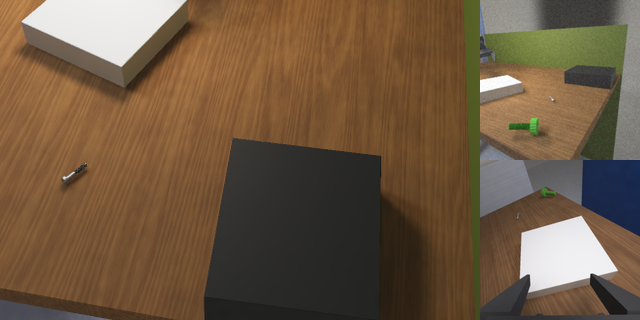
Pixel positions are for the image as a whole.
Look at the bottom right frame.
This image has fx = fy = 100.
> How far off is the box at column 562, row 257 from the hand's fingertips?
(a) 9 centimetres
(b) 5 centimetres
a
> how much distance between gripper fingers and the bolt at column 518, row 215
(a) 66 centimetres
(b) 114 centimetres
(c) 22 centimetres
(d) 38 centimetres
d
